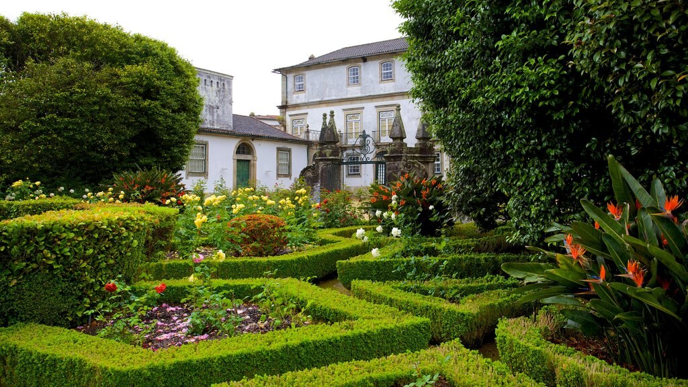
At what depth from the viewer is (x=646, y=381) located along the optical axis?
2.46 metres

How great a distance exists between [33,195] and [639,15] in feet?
37.9

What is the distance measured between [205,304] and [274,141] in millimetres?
24065

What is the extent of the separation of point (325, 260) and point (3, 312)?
12.7 ft

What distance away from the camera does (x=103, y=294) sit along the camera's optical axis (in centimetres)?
431

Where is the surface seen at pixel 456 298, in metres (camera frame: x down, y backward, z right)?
(1.03, -4.63, 1.11)

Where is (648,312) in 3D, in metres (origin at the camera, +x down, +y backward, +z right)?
(0.68, -2.67, 1.73)

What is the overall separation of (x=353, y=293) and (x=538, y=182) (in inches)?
86.6

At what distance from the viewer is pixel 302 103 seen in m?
33.8

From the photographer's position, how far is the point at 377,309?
4035 millimetres

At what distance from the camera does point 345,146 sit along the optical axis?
30484mm

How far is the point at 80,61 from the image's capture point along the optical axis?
14.8 m

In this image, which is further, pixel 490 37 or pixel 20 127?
pixel 20 127

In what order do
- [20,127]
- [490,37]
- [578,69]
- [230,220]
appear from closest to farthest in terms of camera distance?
[578,69]
[490,37]
[230,220]
[20,127]

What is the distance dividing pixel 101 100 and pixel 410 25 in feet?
35.7

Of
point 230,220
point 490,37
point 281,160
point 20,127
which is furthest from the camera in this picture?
point 281,160

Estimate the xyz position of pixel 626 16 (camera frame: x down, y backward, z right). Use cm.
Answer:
(-126, -334, 200)

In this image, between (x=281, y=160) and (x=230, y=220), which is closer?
(x=230, y=220)

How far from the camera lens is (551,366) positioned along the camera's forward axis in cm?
285

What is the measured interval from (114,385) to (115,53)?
1537 cm

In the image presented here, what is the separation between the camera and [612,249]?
286 cm

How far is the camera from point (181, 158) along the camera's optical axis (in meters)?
16.4
